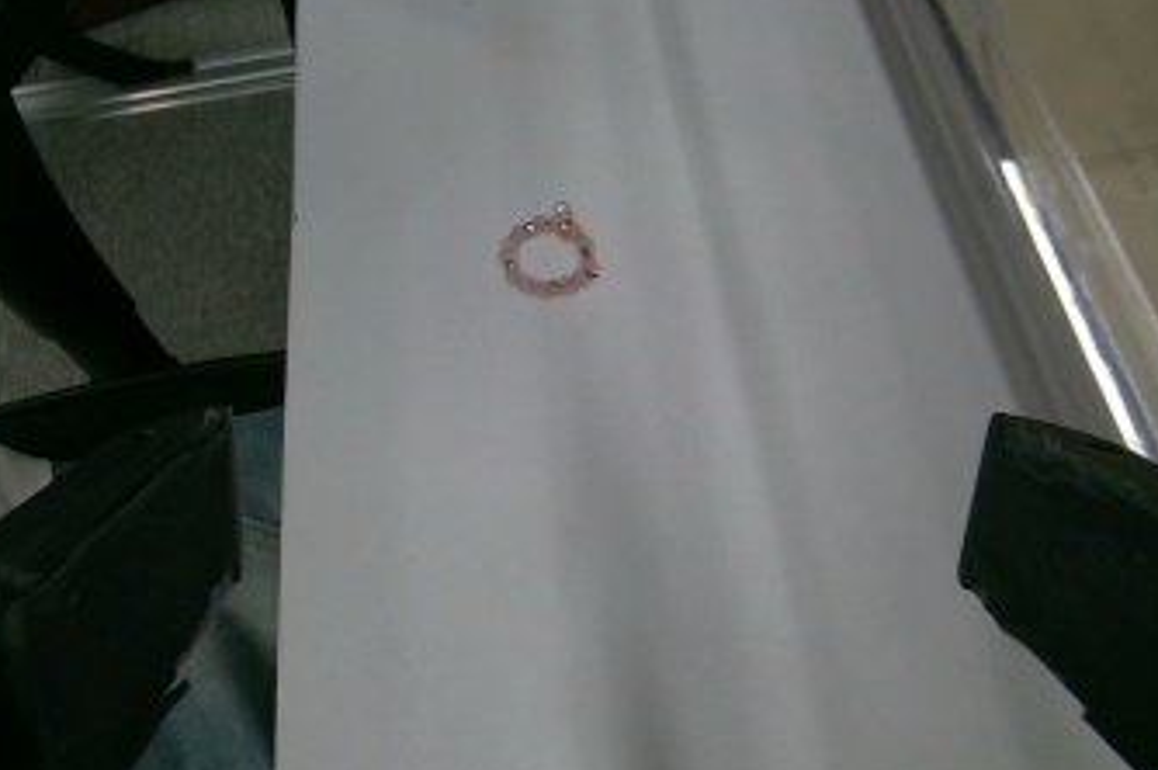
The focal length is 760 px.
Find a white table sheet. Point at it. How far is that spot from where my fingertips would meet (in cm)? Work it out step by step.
Where the fingertips would meet: at (581, 432), depth ≈ 11.2 cm
White table sheet: at (629, 480), depth ≈ 19.2 cm
Ahead = object depth - fingertip depth = 19.2 - 11.2 = 8.0 cm
Right of the fingertips ≈ 1.9 cm
Down from the fingertips ≈ 1.8 cm
Straight-line distance = √(ahead² + right² + down²) = √(8.0² + 1.9² + 1.8²) = 8.4 cm
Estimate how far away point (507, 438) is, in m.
0.20
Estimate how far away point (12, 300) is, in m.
0.41
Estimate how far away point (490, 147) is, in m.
0.24
